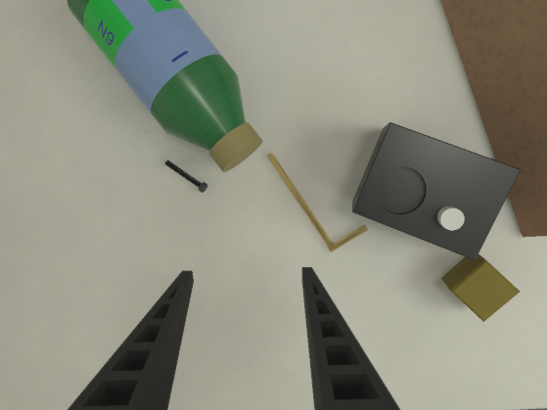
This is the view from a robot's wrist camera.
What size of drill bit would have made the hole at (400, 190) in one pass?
~25 mm
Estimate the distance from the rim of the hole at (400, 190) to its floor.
~4 mm
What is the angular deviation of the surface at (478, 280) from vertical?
~90°
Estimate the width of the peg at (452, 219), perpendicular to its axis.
~11 mm
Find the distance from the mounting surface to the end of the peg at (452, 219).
~8 mm
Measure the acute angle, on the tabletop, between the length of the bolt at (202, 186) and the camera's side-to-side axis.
~33°
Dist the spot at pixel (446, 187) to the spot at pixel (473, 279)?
~61 mm
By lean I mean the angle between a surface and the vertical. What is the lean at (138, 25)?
~80°
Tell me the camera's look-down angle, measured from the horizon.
~77°
